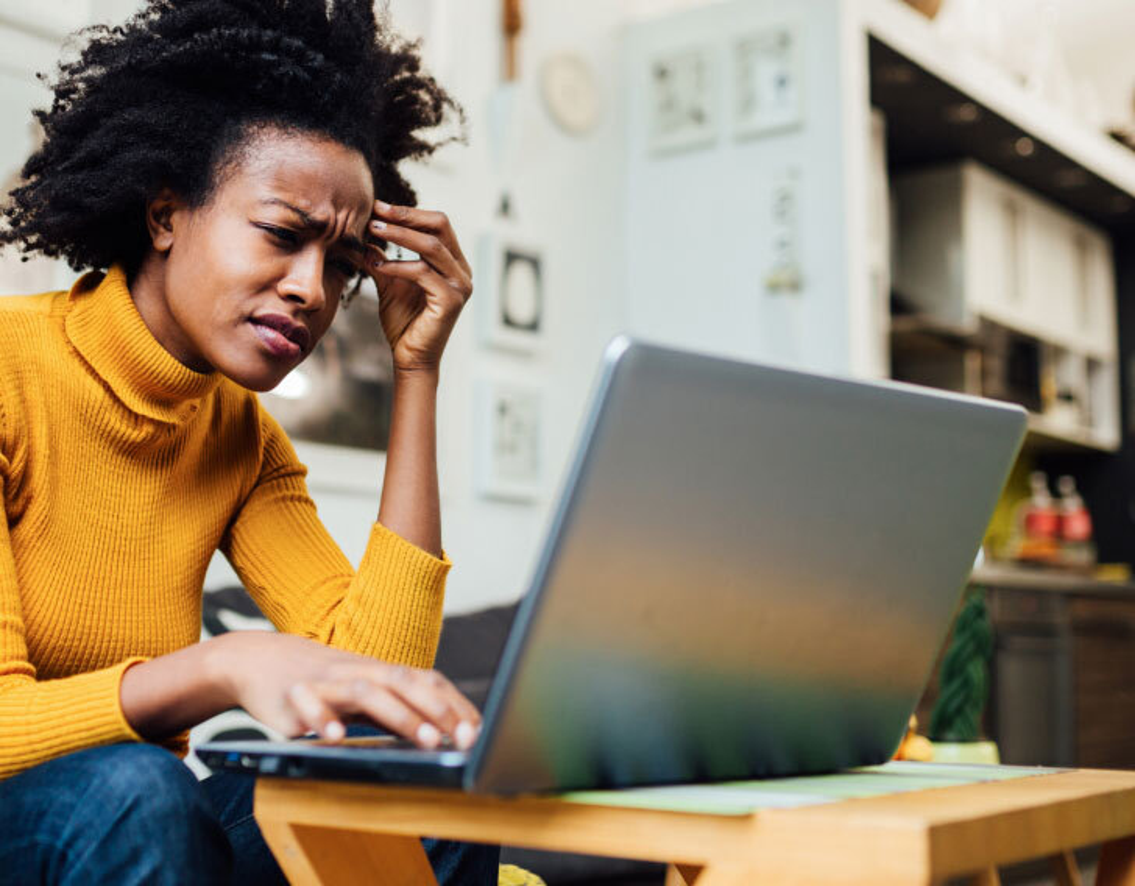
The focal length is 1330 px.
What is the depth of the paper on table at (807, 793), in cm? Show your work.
Endpoints: (568, 799), (1050, 771)
True size ≈ 26.9 cm
Size in pixels = √((1050 - 568)² + (799 - 771)²) = 483 px
Depth = focal length × true size / size in pixels = 1330 × 26.9 / 483 = 74.1 cm
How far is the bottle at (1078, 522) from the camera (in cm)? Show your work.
Endpoints: (1070, 475), (1073, 568)
True size ≈ 35.5 cm
Size in pixels = √((1073 - 1070)² + (568 - 475)²) = 93 px
Depth = focal length × true size / size in pixels = 1330 × 35.5 / 93 = 507.7 cm
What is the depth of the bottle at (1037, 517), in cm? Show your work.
Endpoints: (1040, 471), (1036, 562)
True size ≈ 34.2 cm
Size in pixels = √((1040 - 1036)² + (562 - 471)²) = 91 px
Depth = focal length × true size / size in pixels = 1330 × 34.2 / 91 = 499.8 cm
